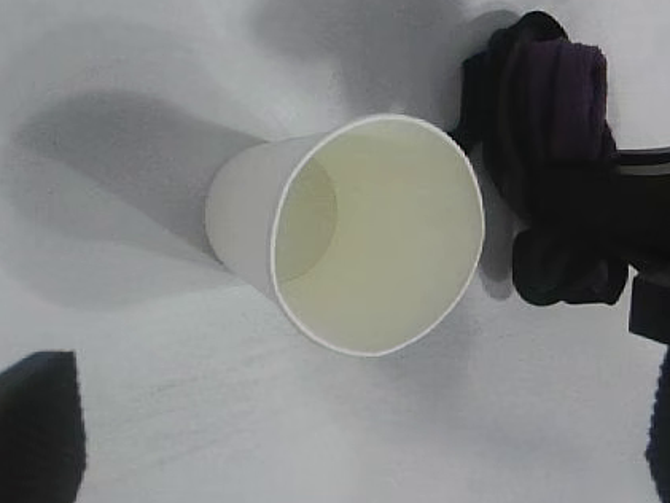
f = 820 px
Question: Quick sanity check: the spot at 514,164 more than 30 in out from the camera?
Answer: No.

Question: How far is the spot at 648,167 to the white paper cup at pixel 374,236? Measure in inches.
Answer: 3.9 in.

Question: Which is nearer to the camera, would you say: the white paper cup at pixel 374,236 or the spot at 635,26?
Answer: The white paper cup at pixel 374,236.

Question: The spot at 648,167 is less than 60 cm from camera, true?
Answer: Yes.

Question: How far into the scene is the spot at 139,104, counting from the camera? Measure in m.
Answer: 0.272 m.

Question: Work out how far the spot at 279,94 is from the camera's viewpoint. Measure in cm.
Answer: 29.7 cm.

